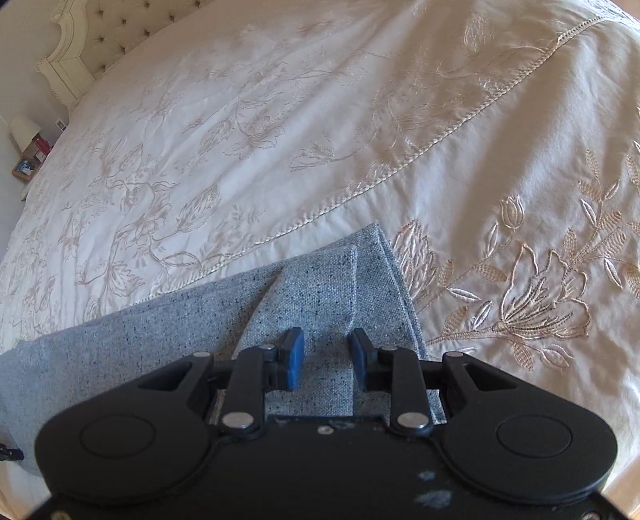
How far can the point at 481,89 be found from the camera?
0.574ft

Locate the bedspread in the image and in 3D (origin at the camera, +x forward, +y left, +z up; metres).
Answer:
(279, 119), at (0.318, 0.055, 0.166)

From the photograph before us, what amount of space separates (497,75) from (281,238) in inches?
8.50

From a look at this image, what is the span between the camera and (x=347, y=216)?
206mm

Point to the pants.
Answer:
(320,296)

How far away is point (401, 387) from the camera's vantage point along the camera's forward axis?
6.9 centimetres

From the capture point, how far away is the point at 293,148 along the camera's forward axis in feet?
0.938

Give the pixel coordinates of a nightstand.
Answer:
[28,159]

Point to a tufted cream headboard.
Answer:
(100,43)

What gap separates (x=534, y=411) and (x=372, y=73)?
0.341 meters

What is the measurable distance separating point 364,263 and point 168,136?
412 mm

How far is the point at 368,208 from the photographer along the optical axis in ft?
0.659

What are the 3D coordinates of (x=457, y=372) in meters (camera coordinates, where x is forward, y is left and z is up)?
(0.074, -0.037, -0.032)

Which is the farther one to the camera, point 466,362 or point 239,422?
point 466,362

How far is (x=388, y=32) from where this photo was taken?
0.295 meters

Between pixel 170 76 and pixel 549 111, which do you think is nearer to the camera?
pixel 549 111

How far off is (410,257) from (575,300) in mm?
105

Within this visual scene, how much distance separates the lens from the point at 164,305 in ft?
0.681

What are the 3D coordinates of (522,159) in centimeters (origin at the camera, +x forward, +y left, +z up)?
(14.6, -12.2, 6.3)

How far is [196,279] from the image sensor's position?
0.233 m

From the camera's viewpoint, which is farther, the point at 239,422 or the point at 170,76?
the point at 170,76
